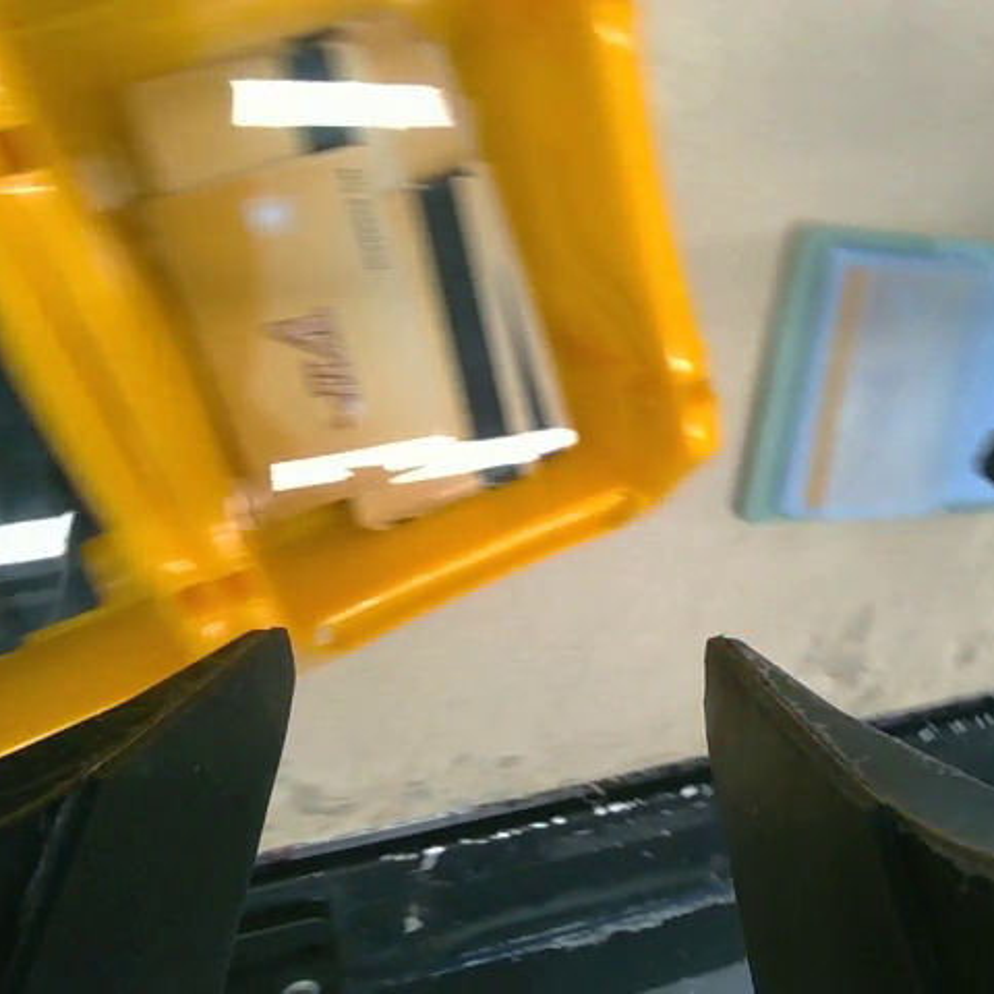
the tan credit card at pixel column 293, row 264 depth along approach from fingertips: 10.7 centimetres
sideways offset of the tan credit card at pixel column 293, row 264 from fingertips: left 5.2 centimetres
